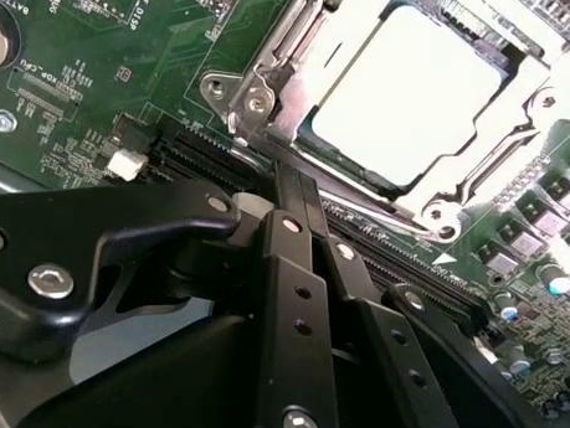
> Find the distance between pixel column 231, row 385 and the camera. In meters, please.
Pixel column 231, row 385 sits about 0.073 meters away.
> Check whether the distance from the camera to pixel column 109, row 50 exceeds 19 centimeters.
no
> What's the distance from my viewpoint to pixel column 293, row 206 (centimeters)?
Maybe 13.3 centimeters.
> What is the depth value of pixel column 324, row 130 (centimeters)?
14.8 centimeters from the camera.
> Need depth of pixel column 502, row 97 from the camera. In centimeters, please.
It's 14.4 centimeters away.
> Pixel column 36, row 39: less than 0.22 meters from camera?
yes
